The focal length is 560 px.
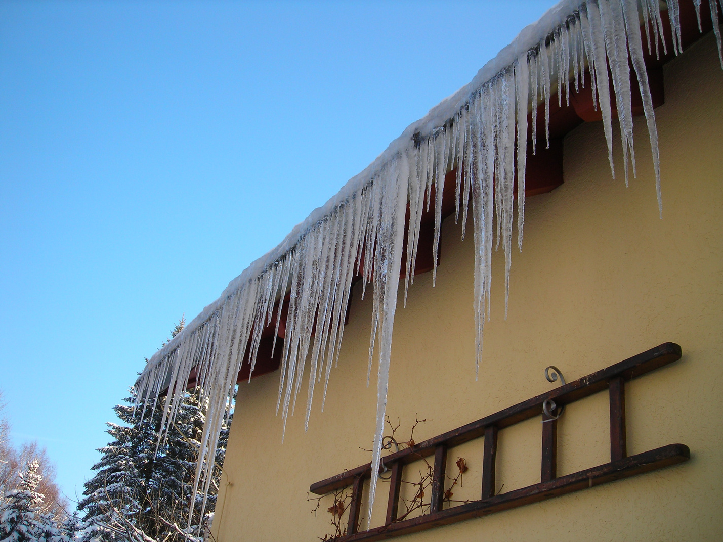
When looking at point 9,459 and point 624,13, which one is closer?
point 624,13

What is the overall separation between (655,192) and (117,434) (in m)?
11.5

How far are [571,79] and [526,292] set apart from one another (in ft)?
2.77

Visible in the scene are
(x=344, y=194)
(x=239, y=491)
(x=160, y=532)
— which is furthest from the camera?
(x=160, y=532)

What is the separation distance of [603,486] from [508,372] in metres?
0.61

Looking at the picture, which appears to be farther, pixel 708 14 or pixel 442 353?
pixel 442 353

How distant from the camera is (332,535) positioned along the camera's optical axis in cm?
280

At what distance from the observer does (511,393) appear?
2.18 meters

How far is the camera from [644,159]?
2029 millimetres

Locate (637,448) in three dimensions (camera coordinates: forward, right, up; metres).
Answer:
(1.66, 0.81, -0.52)

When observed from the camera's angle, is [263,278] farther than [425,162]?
Yes

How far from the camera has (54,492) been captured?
72.9 ft

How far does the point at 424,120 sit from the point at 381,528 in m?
1.70

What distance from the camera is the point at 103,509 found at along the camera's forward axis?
8533mm

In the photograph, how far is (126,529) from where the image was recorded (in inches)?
216

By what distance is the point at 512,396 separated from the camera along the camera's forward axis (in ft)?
7.12

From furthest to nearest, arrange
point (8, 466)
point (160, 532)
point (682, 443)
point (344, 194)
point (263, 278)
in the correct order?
point (8, 466), point (160, 532), point (263, 278), point (344, 194), point (682, 443)

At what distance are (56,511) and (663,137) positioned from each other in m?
19.0

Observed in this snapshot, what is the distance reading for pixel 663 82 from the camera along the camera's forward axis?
6.76 feet

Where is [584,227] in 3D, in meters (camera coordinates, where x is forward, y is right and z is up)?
(2.16, 0.85, 0.17)

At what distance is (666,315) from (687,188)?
431 millimetres

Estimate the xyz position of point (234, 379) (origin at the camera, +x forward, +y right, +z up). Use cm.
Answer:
(306, -69, -59)

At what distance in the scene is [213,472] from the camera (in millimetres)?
10777
